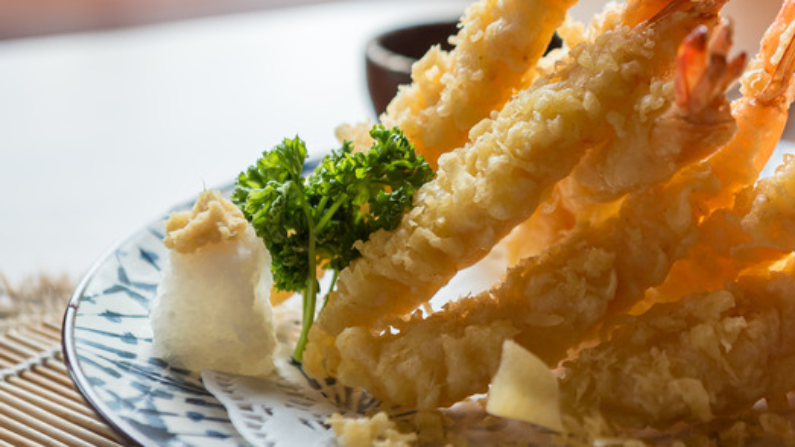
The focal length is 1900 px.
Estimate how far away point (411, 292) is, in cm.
44.2
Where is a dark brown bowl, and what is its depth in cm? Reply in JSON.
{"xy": [400, 58], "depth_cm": 57.3}
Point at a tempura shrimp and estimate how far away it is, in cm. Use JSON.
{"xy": [584, 257], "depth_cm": 43.7}
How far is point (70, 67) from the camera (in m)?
0.77
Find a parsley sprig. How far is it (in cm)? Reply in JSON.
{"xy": [326, 209], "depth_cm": 44.8}
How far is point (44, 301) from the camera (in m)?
0.55
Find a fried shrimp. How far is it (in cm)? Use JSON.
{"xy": [520, 157], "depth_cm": 43.1}
